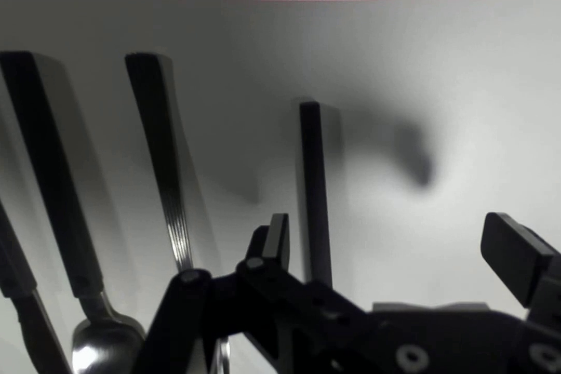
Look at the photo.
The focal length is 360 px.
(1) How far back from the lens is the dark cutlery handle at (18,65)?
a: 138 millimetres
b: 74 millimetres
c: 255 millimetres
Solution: a
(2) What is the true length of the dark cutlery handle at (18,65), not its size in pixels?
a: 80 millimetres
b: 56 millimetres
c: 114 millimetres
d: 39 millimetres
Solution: c
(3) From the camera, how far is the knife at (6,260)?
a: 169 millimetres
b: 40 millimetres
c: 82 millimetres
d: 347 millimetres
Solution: a
